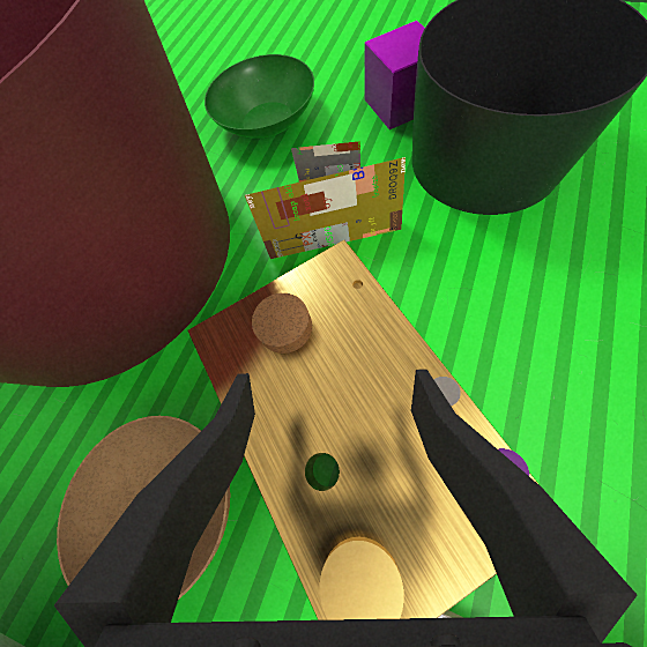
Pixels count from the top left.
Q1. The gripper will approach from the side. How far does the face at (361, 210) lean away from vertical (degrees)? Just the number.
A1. 11

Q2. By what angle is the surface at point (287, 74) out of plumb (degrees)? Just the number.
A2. 41

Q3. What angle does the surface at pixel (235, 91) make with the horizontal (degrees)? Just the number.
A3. 45

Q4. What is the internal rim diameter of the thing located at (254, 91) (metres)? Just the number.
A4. 0.10

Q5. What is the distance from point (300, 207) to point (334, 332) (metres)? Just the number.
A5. 0.09

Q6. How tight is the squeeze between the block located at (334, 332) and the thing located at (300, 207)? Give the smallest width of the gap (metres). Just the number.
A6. 0.02

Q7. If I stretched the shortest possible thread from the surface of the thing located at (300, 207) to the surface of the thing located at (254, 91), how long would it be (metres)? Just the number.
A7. 0.09

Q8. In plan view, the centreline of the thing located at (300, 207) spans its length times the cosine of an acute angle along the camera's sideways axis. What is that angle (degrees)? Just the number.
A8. 10

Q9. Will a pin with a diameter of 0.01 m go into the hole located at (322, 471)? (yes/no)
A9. Yes

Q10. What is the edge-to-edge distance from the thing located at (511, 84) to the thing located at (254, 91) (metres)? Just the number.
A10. 0.09

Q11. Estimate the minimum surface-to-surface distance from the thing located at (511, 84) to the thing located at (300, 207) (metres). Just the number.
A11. 0.03

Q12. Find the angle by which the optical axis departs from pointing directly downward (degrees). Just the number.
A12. 23

